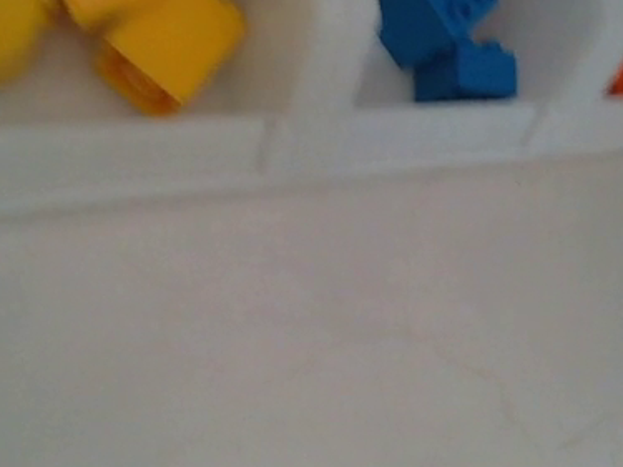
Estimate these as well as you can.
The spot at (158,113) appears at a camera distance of 9.0 inches.
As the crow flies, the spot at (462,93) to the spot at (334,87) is 3.3 inches.
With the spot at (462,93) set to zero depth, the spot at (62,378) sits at -2.0 inches.
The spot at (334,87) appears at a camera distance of 8.3 inches.
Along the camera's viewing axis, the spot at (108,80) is 9.0 inches out.
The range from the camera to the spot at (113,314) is 9.1 inches.
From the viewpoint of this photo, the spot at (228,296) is 9.9 inches away.
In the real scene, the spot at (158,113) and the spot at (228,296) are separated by 2.9 inches, point to point.
